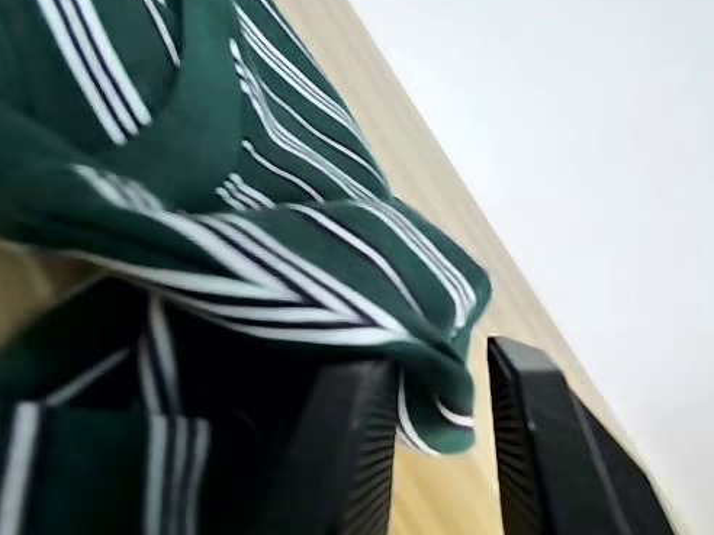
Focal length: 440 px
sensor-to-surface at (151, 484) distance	9.6cm
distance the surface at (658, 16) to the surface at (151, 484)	66.8cm
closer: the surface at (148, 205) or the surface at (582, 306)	The surface at (148, 205)
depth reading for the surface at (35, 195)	10.4cm
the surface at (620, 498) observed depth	5.4cm
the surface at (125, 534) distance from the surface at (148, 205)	7.5cm
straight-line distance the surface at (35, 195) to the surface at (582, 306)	61.9cm
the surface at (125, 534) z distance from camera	9.2cm
